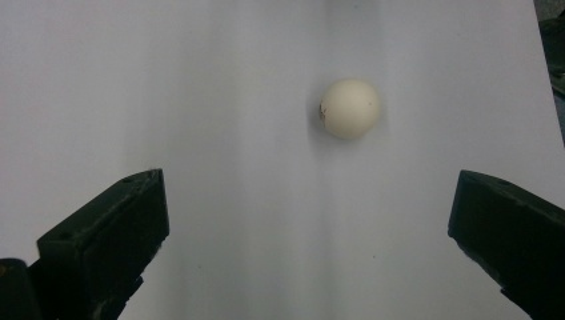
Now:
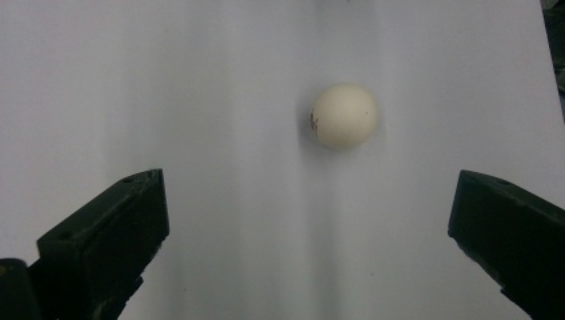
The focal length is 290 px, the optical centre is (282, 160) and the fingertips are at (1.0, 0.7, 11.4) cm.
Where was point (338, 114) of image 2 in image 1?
[344, 106]
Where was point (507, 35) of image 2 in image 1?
[503, 38]
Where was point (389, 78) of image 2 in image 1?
[393, 75]
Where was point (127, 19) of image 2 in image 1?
[152, 22]
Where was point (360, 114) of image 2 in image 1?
[364, 105]
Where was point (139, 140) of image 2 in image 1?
[155, 138]
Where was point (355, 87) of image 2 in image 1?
[360, 82]
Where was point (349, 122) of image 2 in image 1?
[354, 112]
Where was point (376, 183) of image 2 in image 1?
[379, 172]
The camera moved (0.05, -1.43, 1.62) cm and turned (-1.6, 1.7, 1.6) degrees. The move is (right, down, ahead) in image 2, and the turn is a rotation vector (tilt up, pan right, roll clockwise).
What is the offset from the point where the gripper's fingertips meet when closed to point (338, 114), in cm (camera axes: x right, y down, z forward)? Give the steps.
In image 1: (344, 106)
Lens distortion: small
Without the rotation = (344, 106) rotated by (1.6, -1.7, -1.6) degrees = (334, 96)
Disparity in y = 96 - 114 = -18 px
Pixels from centre = 96 - 160 = -64 px
Depth = (focal length * move down - pixels from centre * move ahead) / disparity = (290 * (-1.43) - (-64) * 1.62) / (-18) = (-414.7 - (-103.68)) / (-18) = -311.02 / (-18) = 17.3 cm
Right of the camera = (x - centre x) * depth / focal length = (338 - 282) * 17.3 / 290 = 3.3 cm
Down from the camera = (y - centre y) * depth / focal length = (114 - 160) * 17.3 / 290 = -2.7 cm
From the fingertips = (right, down, depth) - fingertips = (3.3, -2.7, 17.3) - (1.0, 0.7, 11.4) = (2.3, -3.4, 5.9) cm
Between the fingers? no
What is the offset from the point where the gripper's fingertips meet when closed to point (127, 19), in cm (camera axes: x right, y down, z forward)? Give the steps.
In image 1: (152, 22)
Lens distortion: small
Without the rotation = (152, 22) rotated by (1.6, -1.7, -1.6) degrees = (136, 14)
Disparity in x = 136 - 127 = 9 px, too small to triangulate
Depth: about 22.7 cm
Right of the camera: about -12.3 cm
Down from the camera: about -11.1 cm
From the fingertips = (right, down, depth) - fingertips = (-12.3, -11.1, 22.7) - (1.0, 0.7, 11.4) = (-13.3, -11.8, 11.3) cm
Between the fingers? no
